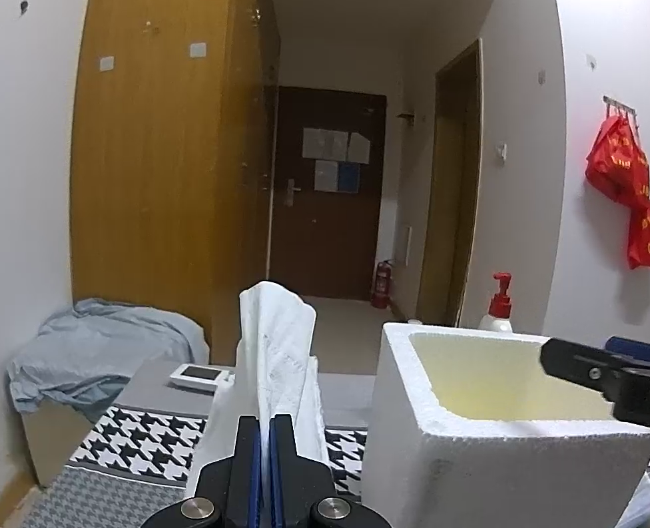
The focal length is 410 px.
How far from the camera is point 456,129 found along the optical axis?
2.700 m

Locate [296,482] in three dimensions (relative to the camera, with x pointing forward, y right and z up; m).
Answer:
(0.082, -0.005, -0.048)

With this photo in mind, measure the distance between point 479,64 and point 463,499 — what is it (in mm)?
2369

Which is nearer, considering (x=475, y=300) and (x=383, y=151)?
(x=475, y=300)

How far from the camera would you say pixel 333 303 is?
3.922 meters

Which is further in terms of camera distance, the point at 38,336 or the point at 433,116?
the point at 433,116

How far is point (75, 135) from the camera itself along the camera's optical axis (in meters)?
1.303

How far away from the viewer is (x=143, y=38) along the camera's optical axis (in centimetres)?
126.2

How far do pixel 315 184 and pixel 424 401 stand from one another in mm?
3776

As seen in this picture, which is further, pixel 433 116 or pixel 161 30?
pixel 433 116

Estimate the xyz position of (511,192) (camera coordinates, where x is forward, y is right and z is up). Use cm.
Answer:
(175.6, 87.3, 34.9)

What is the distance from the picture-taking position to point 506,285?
46.0 centimetres

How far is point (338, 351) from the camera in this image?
2721 millimetres

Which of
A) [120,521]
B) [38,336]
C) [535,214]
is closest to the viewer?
[120,521]

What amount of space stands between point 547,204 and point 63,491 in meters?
1.699

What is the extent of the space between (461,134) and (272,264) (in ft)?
7.105

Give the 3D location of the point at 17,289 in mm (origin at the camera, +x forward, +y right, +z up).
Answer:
(1032, -964, -52)

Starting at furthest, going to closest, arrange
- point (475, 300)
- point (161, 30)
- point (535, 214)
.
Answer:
point (475, 300)
point (535, 214)
point (161, 30)

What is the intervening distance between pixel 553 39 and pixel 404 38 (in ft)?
7.939

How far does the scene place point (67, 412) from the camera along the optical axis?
0.927m

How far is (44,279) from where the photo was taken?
1.196 meters

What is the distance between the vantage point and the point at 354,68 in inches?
146.16

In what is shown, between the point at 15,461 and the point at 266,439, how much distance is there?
1419mm
